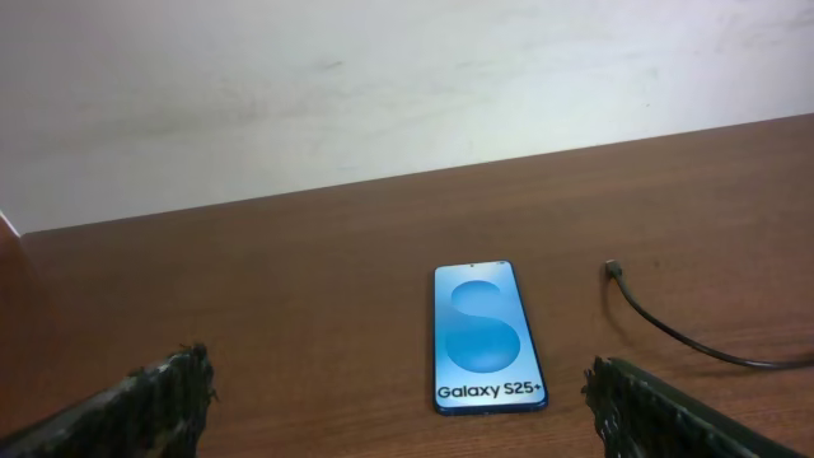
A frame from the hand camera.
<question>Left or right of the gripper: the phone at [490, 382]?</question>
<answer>right</answer>
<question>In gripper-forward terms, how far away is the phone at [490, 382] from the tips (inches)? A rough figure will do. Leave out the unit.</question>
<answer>5</answer>
